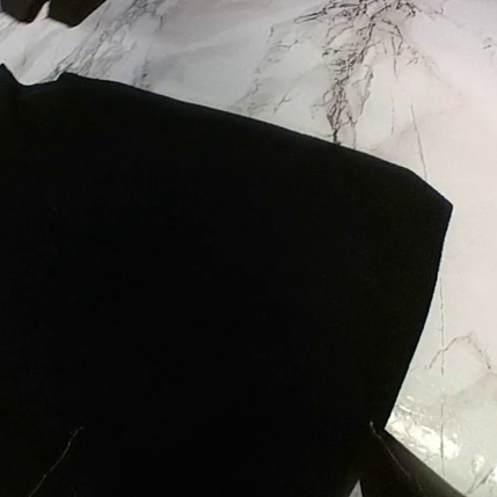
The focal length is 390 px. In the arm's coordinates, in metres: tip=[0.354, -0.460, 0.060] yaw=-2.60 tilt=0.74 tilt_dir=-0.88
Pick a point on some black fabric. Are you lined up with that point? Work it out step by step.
Black fabric: pixel (156, 319)
Spot straight below the gripper: (239, 434)
Offset right in the picture ≈ -0.030 m
Offset up in the picture ≈ 0.043 m
Picture right, in the arm's axes = (cos(yaw), sin(yaw)) = (cos(-2.60), sin(-2.60)) = (-0.857, -0.516)
Picture up, in the arm's axes = (-sin(yaw), cos(yaw)) = (0.516, -0.857)
Move = offset right × picture right + offset up × picture up = -0.030 × (-0.857, -0.516) + 0.043 × (0.516, -0.857) = (0.048, -0.021) m
Target = tip + move = (0.354, -0.460) + (0.048, -0.021) = (0.402, -0.481) m
Distance to move = √(0.048² + (-0.021)²) = 0.052 m
Lined up (within 0.02 m)? 0.052 ≥ 0.02, so no
